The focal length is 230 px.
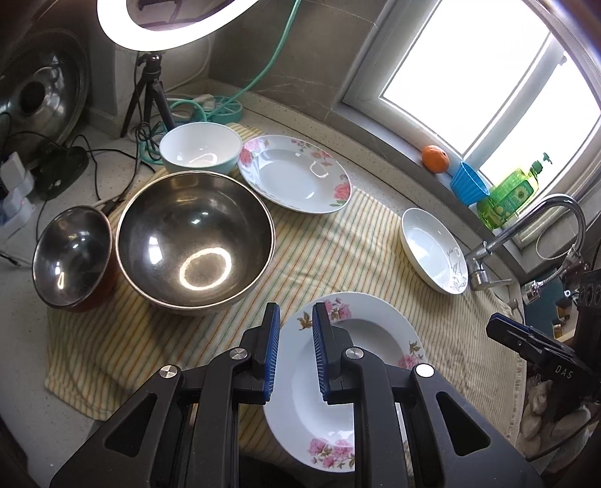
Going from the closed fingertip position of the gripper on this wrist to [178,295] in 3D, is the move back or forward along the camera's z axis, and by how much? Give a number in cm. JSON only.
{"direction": "forward", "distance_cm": 5.7}

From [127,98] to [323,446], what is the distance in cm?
62.7

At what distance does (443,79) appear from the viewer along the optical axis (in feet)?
1.241

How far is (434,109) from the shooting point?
0.451 metres

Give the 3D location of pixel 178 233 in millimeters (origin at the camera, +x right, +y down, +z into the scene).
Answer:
(-120, -16, 211)

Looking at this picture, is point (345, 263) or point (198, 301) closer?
point (198, 301)

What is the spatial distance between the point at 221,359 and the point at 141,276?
0.138 metres

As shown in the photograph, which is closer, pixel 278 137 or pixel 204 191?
pixel 204 191

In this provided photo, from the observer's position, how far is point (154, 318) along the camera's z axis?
192 mm

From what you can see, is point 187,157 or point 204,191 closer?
point 204,191

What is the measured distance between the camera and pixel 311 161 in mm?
375

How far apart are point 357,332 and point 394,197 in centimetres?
37.3

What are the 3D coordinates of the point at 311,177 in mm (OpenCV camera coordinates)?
(25, -119, 371)

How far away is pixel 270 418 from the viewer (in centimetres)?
15.7

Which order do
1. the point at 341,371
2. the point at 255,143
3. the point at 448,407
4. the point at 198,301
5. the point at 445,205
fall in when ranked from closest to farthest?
the point at 448,407, the point at 341,371, the point at 198,301, the point at 255,143, the point at 445,205

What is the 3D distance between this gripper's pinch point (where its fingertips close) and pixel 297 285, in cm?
13.4

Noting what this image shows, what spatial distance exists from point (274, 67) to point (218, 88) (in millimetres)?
173

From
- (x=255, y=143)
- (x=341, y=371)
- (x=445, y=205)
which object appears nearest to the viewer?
(x=341, y=371)

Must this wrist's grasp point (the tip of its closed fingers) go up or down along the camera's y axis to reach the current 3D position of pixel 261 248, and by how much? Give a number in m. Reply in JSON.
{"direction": "up", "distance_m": 0.036}

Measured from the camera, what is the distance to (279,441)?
0.147 metres

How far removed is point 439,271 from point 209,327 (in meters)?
0.380

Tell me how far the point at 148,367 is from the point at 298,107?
564 mm

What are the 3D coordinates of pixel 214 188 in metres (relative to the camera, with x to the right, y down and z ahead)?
(-0.086, -0.063, 0.224)

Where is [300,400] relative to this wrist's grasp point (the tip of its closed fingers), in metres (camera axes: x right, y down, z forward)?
(0.003, 0.109, 0.055)

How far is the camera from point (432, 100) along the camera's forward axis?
0.436 meters

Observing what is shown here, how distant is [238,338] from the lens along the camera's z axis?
21.1cm

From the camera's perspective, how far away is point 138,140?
10.72 inches
